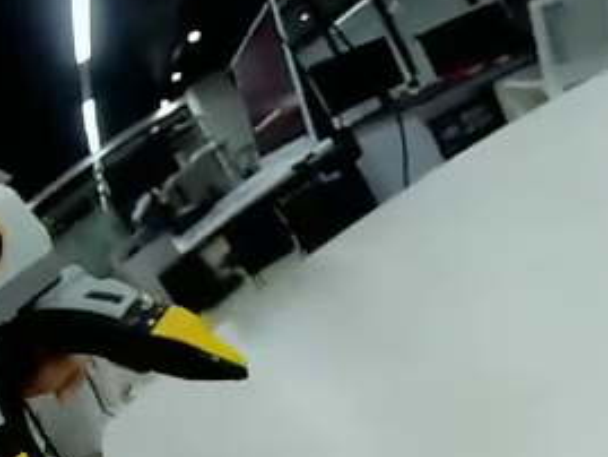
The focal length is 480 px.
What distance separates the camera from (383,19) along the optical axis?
3892 millimetres

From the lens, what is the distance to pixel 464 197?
52.9 cm

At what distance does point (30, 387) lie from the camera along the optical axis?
23.3 centimetres

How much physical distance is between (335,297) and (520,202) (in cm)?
20.3

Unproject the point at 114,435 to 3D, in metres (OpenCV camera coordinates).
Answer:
(-0.219, 0.209, 0.461)

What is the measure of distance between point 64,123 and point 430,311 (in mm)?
4732

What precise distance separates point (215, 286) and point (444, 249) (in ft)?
10.66

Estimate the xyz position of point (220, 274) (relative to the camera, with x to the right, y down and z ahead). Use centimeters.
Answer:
(-63.7, 33.0, 357.8)

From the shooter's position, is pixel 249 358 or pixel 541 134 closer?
pixel 249 358

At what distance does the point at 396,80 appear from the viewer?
107.70 inches

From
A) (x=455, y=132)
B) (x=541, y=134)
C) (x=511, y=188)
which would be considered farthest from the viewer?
(x=455, y=132)

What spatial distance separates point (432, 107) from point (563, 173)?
66.54 inches

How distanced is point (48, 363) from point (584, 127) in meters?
0.65

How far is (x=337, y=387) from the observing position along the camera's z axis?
1.003 ft

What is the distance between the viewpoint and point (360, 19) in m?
4.10

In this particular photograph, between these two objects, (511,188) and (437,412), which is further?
(511,188)

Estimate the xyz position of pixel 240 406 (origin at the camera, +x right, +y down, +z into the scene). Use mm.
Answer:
(-54, 136, 359)

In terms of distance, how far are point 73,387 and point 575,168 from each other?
1.601 ft

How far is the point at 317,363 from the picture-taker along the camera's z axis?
13.89 inches

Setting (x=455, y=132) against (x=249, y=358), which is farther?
(x=455, y=132)

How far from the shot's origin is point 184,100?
4984mm

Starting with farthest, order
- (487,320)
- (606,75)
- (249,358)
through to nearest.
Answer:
(606,75) → (249,358) → (487,320)

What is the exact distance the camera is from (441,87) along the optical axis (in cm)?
215.3
